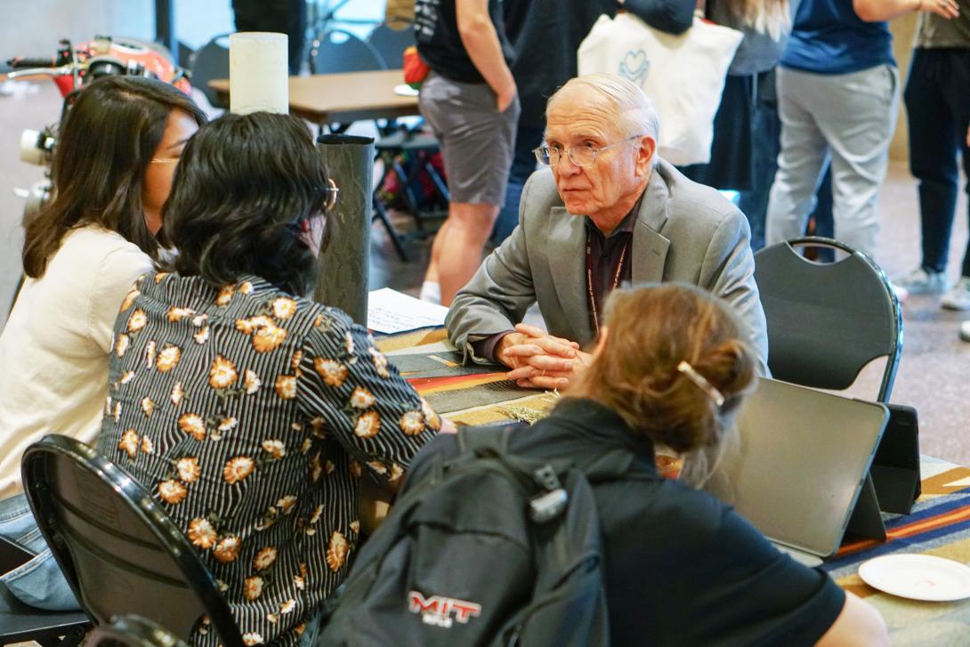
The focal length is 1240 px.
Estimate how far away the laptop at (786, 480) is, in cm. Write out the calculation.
Edges: (837, 394), (778, 545)
Physical span ≈ 22.7 cm
Span in the image = √((837 - 778)² + (545 - 394)²) = 162 px
Distance = focal length × physical span / span in the image = 1240 × 22.7 / 162 = 173.8 cm
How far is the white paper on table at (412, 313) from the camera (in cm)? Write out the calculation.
Edges: (368, 300), (444, 324)
Physical span ≈ 17.8 cm
Span in the image = √((444 - 368)² + (324 - 300)²) = 80 px
Distance = focal length × physical span / span in the image = 1240 × 17.8 / 80 = 275.9 cm
